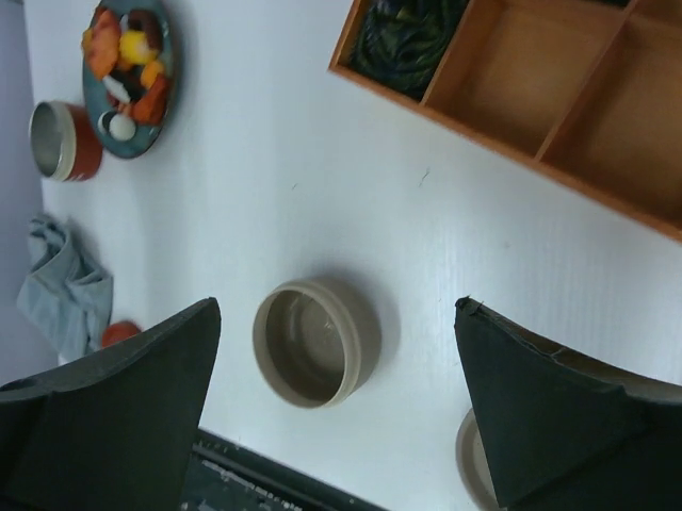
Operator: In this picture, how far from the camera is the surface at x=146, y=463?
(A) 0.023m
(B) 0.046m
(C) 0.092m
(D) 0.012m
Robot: C
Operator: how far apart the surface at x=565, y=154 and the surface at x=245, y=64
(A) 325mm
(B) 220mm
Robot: A
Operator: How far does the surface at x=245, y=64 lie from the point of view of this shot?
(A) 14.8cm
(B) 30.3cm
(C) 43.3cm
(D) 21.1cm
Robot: C
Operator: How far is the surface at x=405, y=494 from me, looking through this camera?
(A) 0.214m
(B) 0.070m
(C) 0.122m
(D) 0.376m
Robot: D
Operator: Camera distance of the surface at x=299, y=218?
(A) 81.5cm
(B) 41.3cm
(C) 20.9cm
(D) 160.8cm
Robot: B
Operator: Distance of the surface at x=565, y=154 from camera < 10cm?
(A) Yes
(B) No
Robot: B
